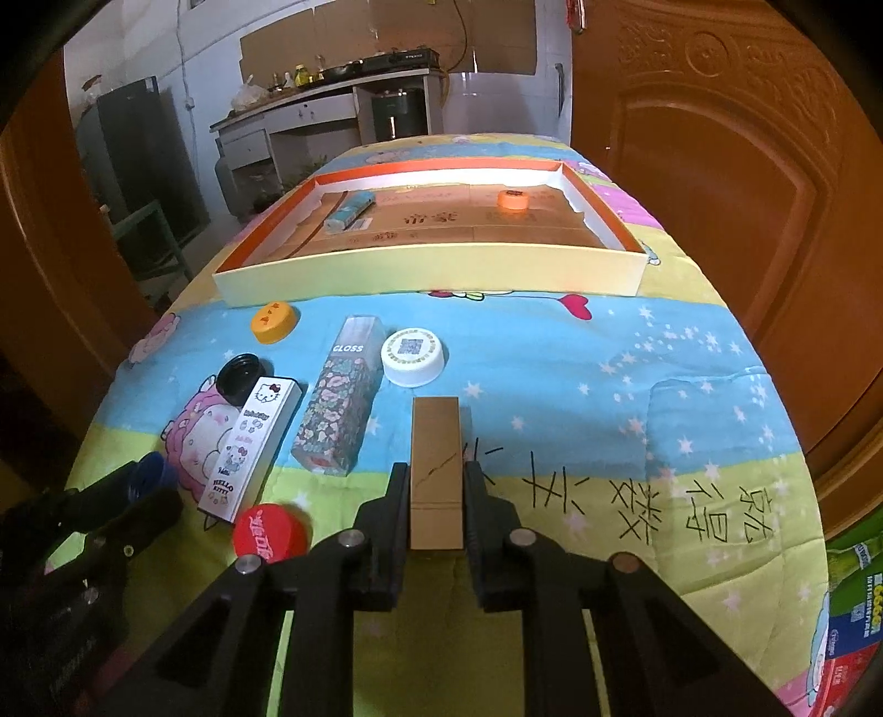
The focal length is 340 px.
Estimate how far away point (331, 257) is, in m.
0.189
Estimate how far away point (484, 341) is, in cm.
17.6
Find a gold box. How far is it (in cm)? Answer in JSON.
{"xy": [435, 469], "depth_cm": 11.2}
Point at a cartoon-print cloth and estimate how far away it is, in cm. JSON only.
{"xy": [607, 386], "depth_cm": 15.2}
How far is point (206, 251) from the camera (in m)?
1.681
